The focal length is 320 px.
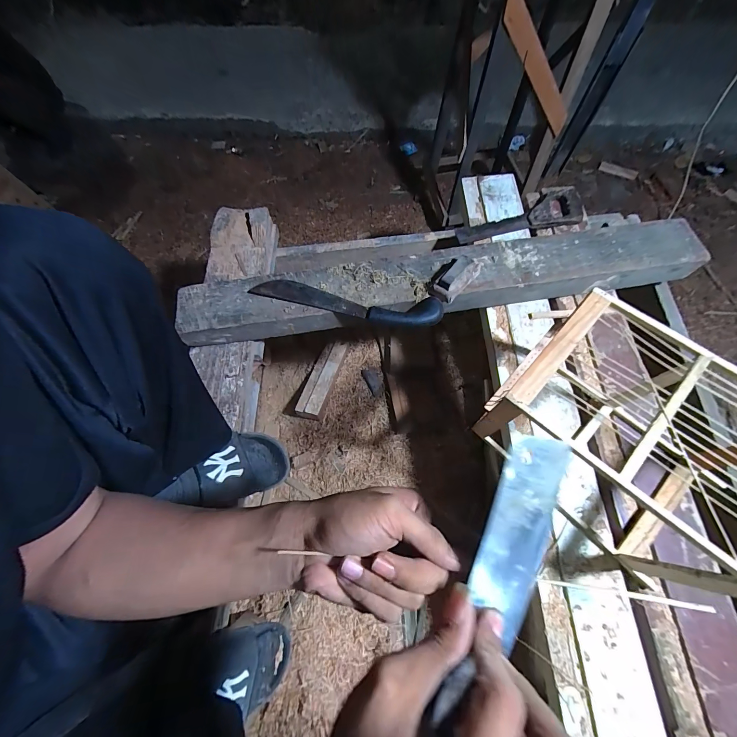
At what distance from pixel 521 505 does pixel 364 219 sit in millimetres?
1662

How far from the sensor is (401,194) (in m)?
1.803

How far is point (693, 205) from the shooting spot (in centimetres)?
173.8

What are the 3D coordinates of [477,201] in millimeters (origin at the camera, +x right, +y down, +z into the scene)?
(288, -438, 853)

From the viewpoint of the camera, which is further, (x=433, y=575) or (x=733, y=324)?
(x=733, y=324)

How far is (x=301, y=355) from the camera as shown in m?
1.248

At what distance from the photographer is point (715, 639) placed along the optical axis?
1.553 feet

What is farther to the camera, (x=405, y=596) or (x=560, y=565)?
(x=560, y=565)

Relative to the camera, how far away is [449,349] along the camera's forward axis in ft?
3.878

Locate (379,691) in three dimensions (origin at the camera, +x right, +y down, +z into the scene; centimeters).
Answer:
(0.6, 16.5, 16.6)

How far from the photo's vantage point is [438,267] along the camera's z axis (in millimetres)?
664

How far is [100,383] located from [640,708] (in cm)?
77.7

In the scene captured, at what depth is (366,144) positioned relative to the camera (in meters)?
2.008

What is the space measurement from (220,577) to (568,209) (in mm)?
1009

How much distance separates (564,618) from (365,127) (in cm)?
240.3

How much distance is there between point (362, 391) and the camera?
109.3 cm

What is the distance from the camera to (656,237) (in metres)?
0.683

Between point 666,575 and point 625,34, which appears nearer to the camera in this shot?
point 666,575

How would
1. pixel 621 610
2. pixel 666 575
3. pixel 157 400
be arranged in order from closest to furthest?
pixel 157 400 < pixel 666 575 < pixel 621 610

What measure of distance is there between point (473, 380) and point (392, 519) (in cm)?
95.0

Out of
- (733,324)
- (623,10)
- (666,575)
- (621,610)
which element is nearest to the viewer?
(666,575)

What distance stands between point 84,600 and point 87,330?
0.679ft

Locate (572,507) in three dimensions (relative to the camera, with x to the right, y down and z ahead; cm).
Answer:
(34.4, 23.4, 54.8)
